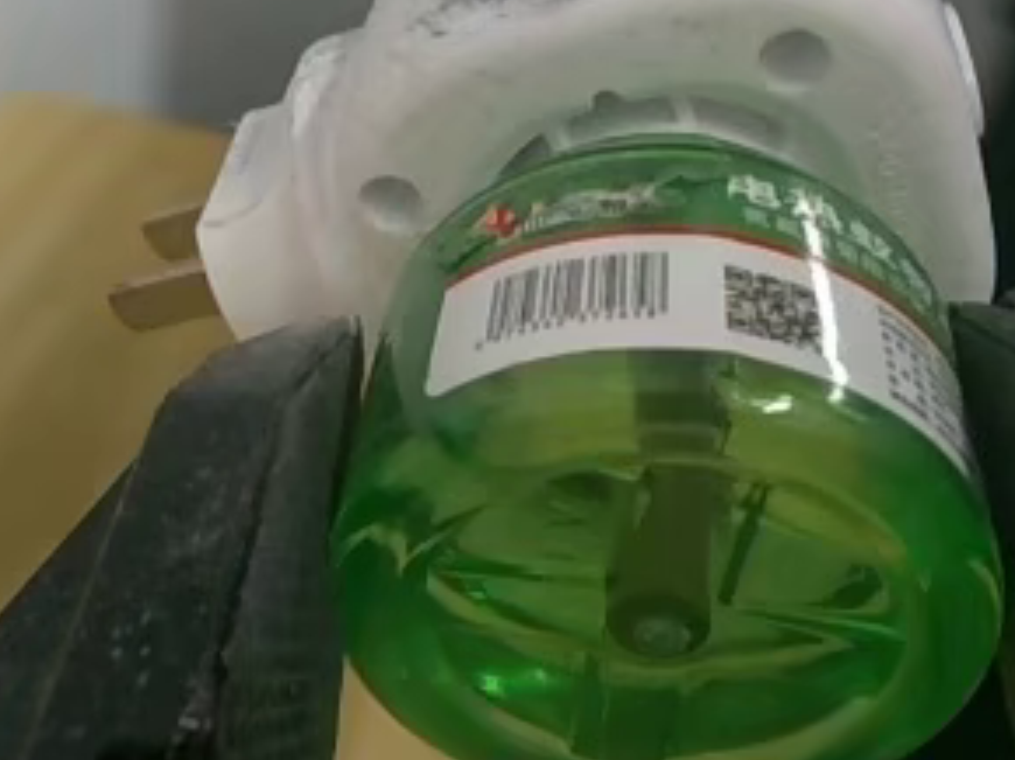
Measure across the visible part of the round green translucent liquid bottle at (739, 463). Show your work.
True size ≈ 3.8 cm
Opposite edges: (337, 530), (959, 427)
Size in the image = √((959 − 337)² + (530 − 427)²) = 630 px
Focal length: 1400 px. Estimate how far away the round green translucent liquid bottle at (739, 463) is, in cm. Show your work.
Depth = focal length × true size / size in the image = 1400 × 3.8 / 630 = 8.4 cm
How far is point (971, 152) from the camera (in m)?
0.110
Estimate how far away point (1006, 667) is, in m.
0.087
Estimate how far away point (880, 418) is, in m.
0.079
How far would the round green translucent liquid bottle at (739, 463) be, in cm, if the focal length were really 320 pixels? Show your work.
Depth = focal length × true size / size in the image = 320 × 3.8 / 630 = 1.9 cm
